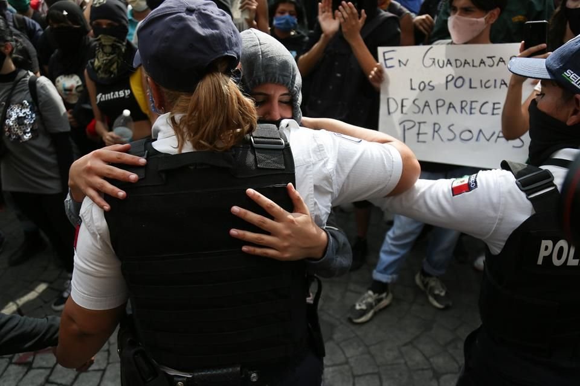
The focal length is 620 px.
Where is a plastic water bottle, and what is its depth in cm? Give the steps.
Position in the image: (124, 126)
Opposite edges: (123, 110), (125, 142)
Span in pixels = sqrt((125 - 123)**2 + (142 - 110)**2) = 32 px
Physical span ~ 13.2 cm
Distance = focal length * physical span / span in pixels = 620 * 13.2 / 32 = 255.8 cm
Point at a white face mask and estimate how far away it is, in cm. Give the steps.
Position in the image: (465, 28)
Opposite edges: (449, 31), (486, 23)
Span in pixels = sqrt((486 - 449)**2 + (31 - 23)**2) = 38 px
Physical span ~ 14.1 cm
Distance = focal length * physical span / span in pixels = 620 * 14.1 / 38 = 230.1 cm
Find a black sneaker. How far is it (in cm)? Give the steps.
Position in the image: (369, 306)
Opposite edges: (348, 319), (390, 292)
Span in pixels = sqrt((390 - 348)**2 + (319 - 292)**2) = 50 px
Physical span ~ 20.5 cm
Distance = focal length * physical span / span in pixels = 620 * 20.5 / 50 = 254.2 cm
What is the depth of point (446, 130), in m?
2.334
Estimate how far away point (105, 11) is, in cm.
244.5
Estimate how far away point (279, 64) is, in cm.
159.7
